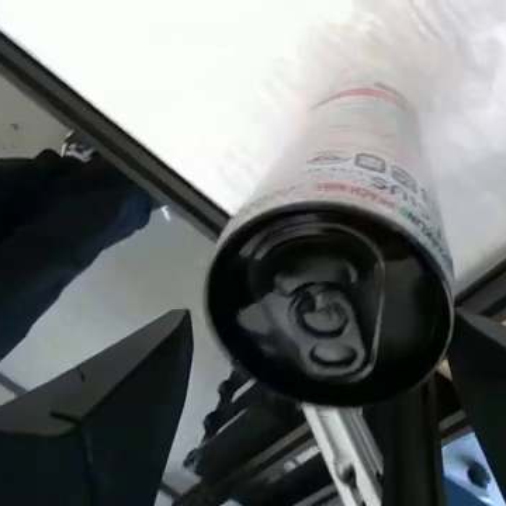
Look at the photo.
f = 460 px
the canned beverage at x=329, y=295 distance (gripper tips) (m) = 0.013
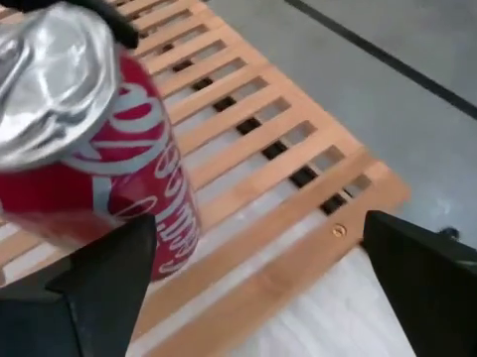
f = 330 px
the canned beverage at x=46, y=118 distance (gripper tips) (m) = 0.071
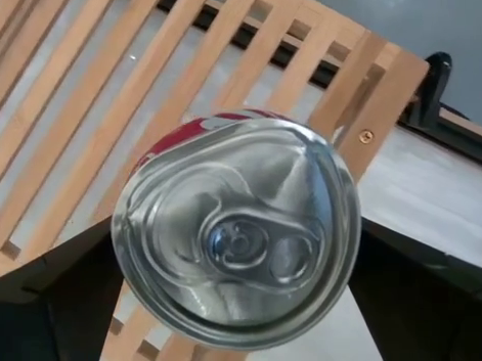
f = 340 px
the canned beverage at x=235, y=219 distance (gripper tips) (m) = 0.029
